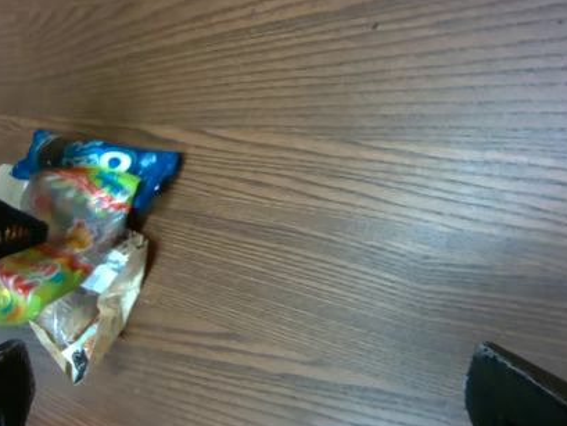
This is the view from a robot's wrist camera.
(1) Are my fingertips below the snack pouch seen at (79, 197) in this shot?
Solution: yes
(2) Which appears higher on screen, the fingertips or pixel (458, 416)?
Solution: the fingertips
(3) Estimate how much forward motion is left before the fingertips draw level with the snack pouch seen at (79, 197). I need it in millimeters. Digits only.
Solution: 272
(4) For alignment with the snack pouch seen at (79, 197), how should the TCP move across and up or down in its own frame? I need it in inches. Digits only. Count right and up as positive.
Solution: [-5.6, -3.3]
